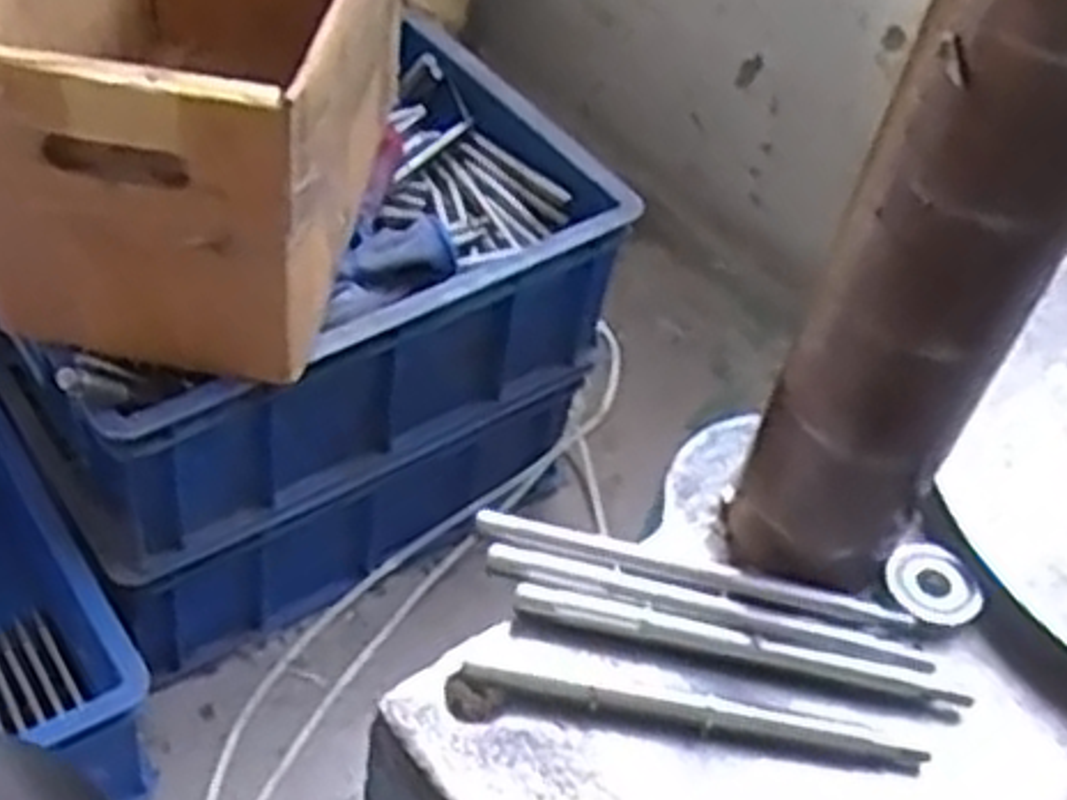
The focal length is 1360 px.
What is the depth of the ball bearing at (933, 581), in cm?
51.4
